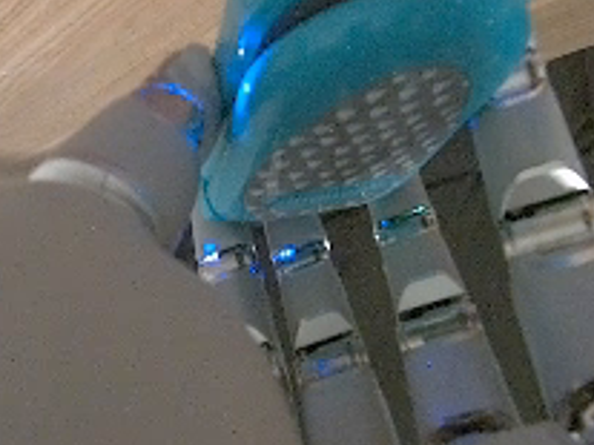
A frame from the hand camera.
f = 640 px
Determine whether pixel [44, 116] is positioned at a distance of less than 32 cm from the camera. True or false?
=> false
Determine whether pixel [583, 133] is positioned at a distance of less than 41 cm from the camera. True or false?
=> false
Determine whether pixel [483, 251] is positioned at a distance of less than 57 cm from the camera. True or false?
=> false
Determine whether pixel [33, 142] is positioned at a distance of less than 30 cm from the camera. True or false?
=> false
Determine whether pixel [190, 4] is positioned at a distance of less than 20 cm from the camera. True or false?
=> false
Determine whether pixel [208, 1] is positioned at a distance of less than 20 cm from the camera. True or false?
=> false
